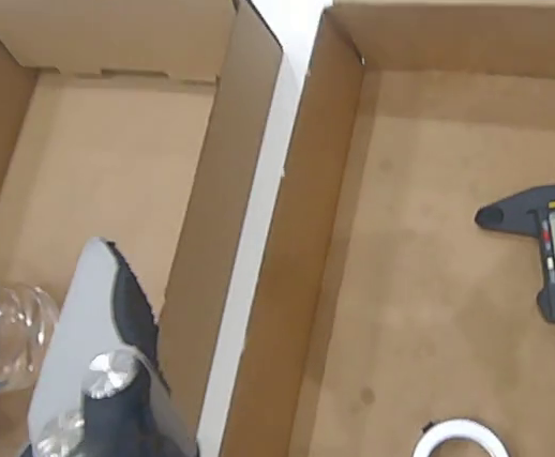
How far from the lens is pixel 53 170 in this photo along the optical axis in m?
0.400

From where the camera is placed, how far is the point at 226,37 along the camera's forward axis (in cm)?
31.6

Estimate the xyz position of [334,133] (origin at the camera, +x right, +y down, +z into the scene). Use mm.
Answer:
(33, -55, 298)

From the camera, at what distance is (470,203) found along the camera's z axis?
273 mm

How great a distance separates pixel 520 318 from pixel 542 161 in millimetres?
88

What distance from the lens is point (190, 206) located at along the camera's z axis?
0.889 feet

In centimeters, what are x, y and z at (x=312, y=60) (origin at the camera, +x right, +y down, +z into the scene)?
(1.8, -8.7, 26.6)

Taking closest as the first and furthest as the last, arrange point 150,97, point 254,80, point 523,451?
1. point 523,451
2. point 254,80
3. point 150,97

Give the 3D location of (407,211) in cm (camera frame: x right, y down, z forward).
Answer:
(7.4, -1.0, 28.7)

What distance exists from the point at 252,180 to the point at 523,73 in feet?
0.580

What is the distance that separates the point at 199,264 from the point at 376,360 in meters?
0.109

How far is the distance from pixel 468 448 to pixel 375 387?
0.057 meters

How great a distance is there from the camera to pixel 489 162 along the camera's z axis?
0.273 m

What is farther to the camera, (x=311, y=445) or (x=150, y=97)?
(x=150, y=97)

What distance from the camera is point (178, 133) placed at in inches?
14.30

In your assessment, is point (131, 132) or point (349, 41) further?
point (131, 132)

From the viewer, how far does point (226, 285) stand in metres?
0.321

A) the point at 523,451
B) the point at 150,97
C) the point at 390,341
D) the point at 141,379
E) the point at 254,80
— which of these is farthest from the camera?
the point at 150,97

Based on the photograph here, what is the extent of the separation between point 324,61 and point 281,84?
7.1 cm

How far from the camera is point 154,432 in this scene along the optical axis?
0.085m

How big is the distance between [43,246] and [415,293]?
0.854ft

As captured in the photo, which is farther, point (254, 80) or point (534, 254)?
point (254, 80)

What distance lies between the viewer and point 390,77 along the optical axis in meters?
0.309
